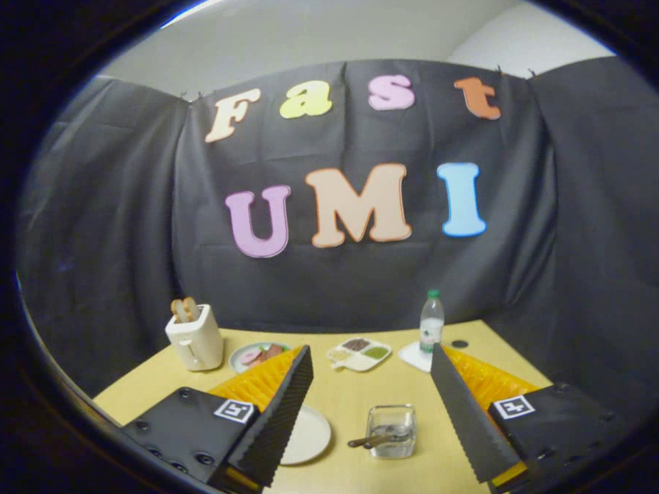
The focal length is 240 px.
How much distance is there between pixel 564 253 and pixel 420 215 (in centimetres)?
58.6

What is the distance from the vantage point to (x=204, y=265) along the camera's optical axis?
40.00 inches

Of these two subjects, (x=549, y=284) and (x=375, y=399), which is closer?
(x=375, y=399)

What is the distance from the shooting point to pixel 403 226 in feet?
2.72

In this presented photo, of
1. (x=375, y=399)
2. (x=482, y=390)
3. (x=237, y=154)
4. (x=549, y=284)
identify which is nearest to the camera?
(x=482, y=390)

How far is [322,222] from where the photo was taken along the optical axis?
0.90 m

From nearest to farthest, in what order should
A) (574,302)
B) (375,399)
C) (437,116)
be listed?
(375,399) → (574,302) → (437,116)

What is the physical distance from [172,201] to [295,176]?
69.2 centimetres

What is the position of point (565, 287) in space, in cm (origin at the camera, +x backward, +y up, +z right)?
(-53.9, -15.8, 83.4)

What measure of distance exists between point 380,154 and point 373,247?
0.41 m

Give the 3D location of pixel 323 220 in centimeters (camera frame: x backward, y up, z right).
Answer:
(-89.6, 11.1, -2.2)

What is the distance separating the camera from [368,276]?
871 millimetres

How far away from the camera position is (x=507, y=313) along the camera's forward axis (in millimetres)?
711

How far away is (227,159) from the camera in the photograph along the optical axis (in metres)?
0.98

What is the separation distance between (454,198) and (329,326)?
2.442ft

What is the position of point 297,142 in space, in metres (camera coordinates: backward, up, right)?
(-0.906, 0.487, -0.148)

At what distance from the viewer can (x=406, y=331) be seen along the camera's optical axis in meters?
0.76

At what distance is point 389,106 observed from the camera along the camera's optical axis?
0.81 meters

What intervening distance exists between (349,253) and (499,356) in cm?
64.4

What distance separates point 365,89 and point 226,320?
134.1 centimetres

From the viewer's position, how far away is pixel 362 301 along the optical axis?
0.89 metres

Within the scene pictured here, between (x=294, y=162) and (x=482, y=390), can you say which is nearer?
(x=482, y=390)

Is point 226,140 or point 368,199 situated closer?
point 368,199
